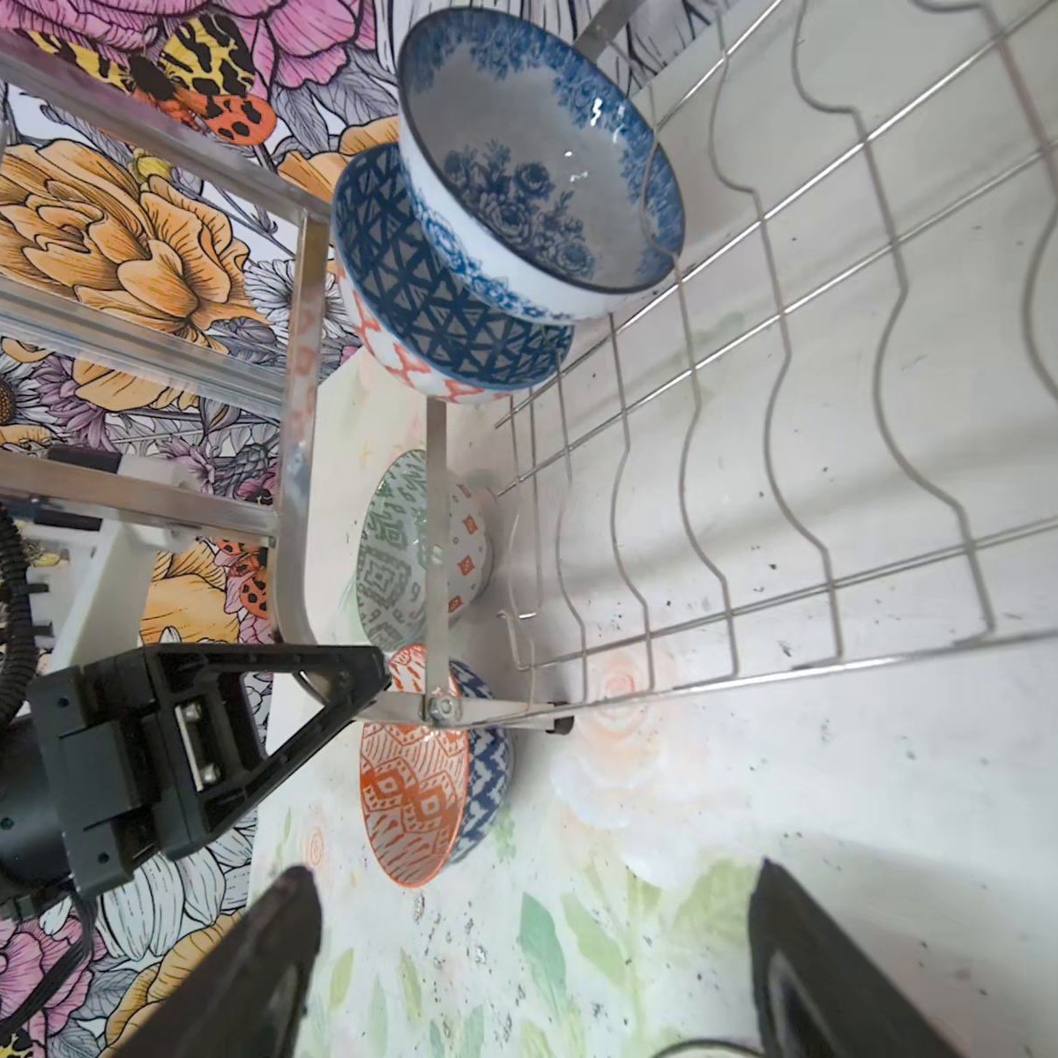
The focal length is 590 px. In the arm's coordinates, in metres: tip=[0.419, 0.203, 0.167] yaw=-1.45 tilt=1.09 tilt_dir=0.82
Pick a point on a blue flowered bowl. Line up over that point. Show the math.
Blue flowered bowl: at (532, 160)
Where the gripper would land: (901, 816)
Offset right in the picture: about -0.061 m
Offset up in the picture: about 0.231 m
Picture right, in the arm's axes = (cos(yaw), sin(yaw)) = (cos(-1.45), sin(-1.45)) = (0.121, -0.993)
Picture up, in the arm's axes = (-sin(yaw), cos(yaw)) = (0.993, 0.121)
Move = offset right * picture right + offset up * picture up = -0.061 * (0.121, -0.993) + 0.231 * (0.993, 0.121) = (0.222, 0.089) m
Target = tip + move = (0.419, 0.203) + (0.222, 0.089) = (0.641, 0.292) m
Distance to move = sqrt(0.222^2 + 0.089^2) = 0.239 m
Lined up to begin with (within 0.02 m)? 0.239 >= 0.02, so no
